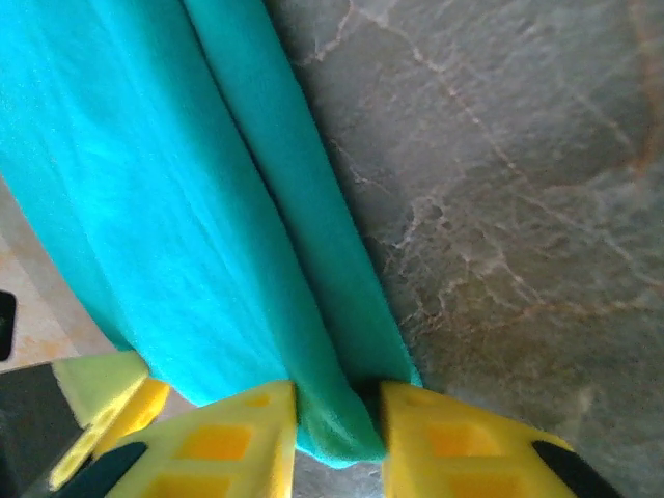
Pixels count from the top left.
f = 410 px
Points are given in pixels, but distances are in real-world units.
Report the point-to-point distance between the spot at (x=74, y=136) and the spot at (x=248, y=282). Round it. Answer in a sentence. The distance of the spot at (x=74, y=136) from the spot at (x=248, y=282) is about 3 in.
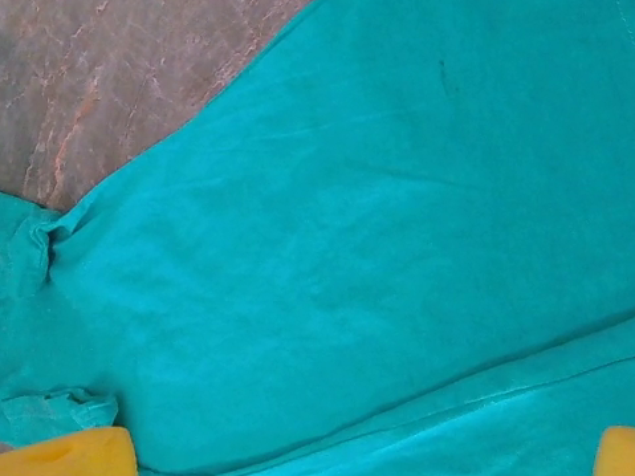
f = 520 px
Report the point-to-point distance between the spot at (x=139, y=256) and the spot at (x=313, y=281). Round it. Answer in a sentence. The distance of the spot at (x=139, y=256) from the spot at (x=313, y=281) is about 5 in.
